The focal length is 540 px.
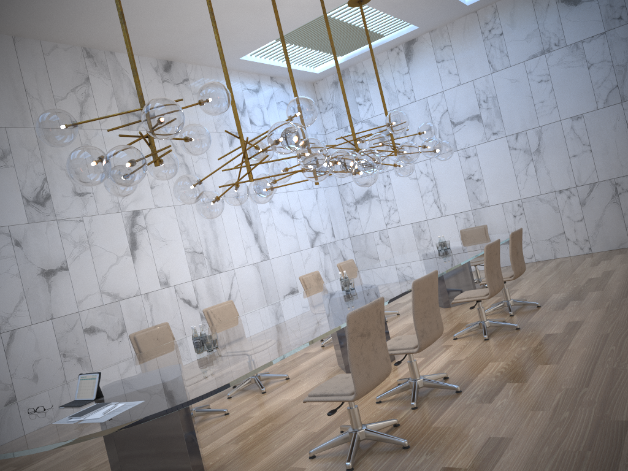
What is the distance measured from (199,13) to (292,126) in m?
4.30

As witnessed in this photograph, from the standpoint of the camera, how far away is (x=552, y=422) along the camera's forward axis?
3497mm

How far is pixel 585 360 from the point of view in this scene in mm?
4483

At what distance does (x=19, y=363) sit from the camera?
649 centimetres

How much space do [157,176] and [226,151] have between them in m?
5.35

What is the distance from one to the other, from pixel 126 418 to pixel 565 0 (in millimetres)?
10118

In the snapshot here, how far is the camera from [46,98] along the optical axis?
7.40 metres

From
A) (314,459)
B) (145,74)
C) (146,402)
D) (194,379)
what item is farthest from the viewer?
(145,74)

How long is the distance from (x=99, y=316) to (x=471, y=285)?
5327 millimetres

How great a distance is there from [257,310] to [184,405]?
11.1ft

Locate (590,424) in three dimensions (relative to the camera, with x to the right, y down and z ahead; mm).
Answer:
(1698, 1163, 3343)

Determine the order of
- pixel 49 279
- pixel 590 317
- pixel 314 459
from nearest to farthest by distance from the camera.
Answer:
1. pixel 314 459
2. pixel 590 317
3. pixel 49 279

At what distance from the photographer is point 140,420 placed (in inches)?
107

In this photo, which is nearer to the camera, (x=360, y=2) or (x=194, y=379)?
(x=194, y=379)

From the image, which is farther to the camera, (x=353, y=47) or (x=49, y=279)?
(x=353, y=47)

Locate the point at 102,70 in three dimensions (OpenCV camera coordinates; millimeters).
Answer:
(-3188, -2485, 8207)

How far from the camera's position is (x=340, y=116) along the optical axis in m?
12.6

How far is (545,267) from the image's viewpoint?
9668 mm

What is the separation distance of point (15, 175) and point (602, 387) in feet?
22.3

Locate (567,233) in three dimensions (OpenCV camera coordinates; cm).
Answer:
(474, -3, 1016)

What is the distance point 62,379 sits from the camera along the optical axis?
6.85m

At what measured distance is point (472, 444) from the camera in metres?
3.45

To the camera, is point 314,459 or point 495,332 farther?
point 495,332
